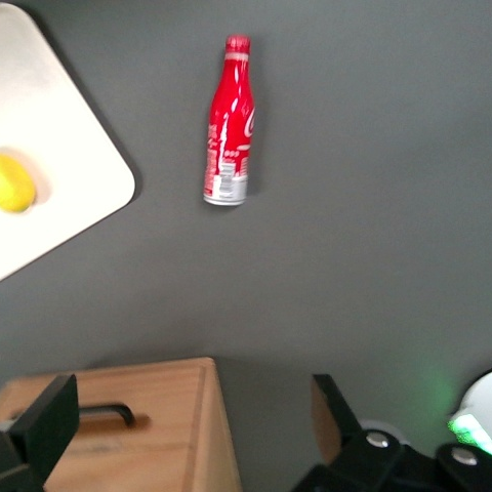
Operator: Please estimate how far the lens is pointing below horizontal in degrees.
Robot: 71
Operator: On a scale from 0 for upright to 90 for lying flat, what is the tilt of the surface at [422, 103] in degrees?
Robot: 90
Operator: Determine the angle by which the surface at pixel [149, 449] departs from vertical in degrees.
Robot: 2
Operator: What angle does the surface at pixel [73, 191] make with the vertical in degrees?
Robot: 89
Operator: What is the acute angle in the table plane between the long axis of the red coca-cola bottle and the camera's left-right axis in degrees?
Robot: 84
